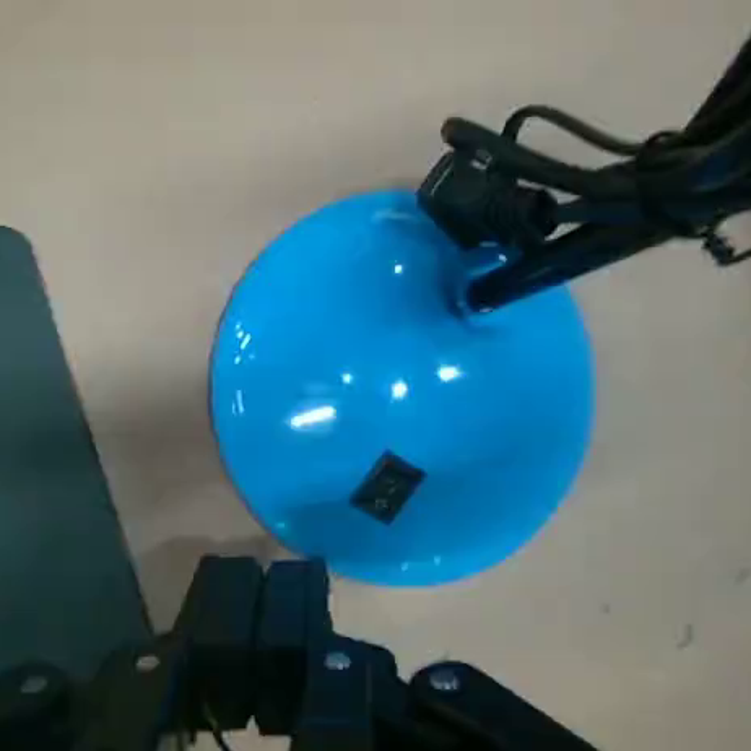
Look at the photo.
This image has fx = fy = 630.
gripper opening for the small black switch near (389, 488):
20mm.
